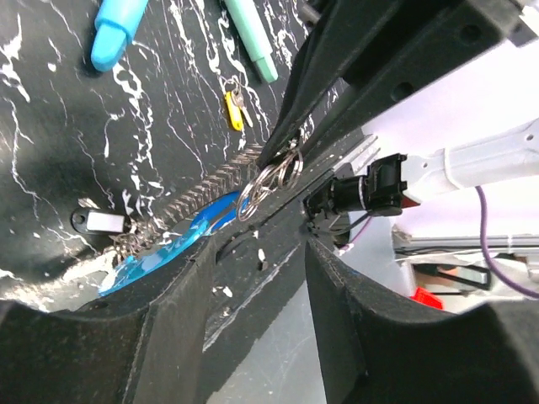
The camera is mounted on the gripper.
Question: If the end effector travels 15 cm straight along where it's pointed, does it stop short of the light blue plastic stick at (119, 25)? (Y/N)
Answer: Y

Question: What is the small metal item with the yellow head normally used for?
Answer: It appears to be a key, which is normally used for opening and closing a lock.

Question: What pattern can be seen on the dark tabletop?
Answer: The dark tabletop has a marble-like pattern of irregular white veins.

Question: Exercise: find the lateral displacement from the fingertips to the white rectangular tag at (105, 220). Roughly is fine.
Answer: left 13 cm

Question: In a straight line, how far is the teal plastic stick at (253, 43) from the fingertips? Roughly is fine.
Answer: 37 cm

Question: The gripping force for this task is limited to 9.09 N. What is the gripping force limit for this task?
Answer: The gripping force limit for this task is 9.09 N.

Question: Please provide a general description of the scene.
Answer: The view shows a dark, white-veined surface with several small items on it, including blue and green pen-like objects and a small key with a yellow head. A black robotic gripper reaches in from the upper right, with metal rings at its tip. A white robotic arm and a purple cable are visible on the right, and black gripper fingers occupy the lower edge.

